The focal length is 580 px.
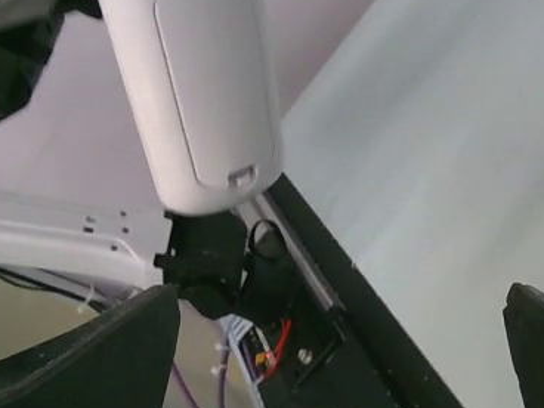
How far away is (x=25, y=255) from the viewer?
1.627 feet

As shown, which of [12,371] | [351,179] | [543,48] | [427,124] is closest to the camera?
[12,371]

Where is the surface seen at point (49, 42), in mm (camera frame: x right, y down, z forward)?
(-122, -89, 341)

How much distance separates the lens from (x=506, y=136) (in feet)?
1.57

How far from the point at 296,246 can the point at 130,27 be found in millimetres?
495

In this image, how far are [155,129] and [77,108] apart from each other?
64.7cm

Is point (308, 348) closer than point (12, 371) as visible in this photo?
No

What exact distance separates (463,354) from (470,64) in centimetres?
29.2

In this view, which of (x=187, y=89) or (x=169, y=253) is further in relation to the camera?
(x=169, y=253)

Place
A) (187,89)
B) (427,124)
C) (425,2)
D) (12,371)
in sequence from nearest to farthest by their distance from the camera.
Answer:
1. (12,371)
2. (187,89)
3. (427,124)
4. (425,2)

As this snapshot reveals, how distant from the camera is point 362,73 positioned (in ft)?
2.29

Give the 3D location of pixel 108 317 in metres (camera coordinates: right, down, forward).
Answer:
(-0.033, 0.023, 0.121)

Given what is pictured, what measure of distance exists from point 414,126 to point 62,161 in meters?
0.48

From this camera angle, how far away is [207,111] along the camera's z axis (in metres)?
0.17

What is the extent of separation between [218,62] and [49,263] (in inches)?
15.25

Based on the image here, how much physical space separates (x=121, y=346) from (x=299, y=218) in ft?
1.83

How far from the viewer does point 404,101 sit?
2.007ft

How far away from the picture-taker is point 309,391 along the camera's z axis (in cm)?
52.1

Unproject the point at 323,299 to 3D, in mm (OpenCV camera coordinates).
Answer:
(51, 94, 565)

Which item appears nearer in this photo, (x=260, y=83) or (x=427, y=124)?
(x=260, y=83)

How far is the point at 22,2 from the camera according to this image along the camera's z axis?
185 millimetres

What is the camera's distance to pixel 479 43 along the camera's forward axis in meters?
0.56

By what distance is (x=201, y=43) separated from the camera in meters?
0.16
